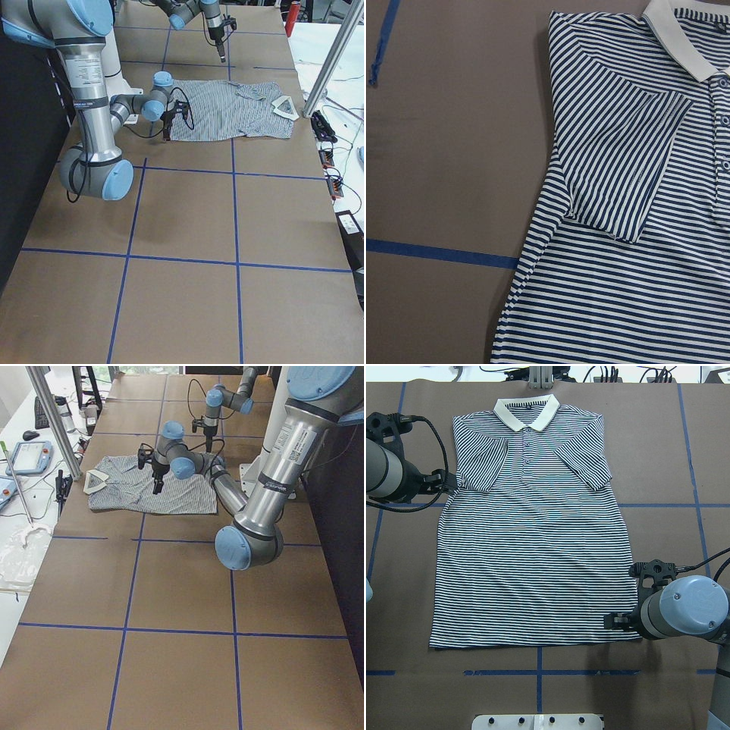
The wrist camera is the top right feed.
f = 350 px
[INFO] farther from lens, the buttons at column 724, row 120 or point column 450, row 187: the buttons at column 724, row 120
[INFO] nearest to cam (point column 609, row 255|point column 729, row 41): point column 609, row 255
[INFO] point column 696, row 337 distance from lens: 30.9 centimetres
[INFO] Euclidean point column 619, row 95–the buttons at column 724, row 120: 11.7 centimetres
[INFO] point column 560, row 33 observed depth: 37.1 centimetres
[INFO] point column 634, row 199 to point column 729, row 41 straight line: 25.0 centimetres
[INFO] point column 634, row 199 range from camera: 33.5 centimetres
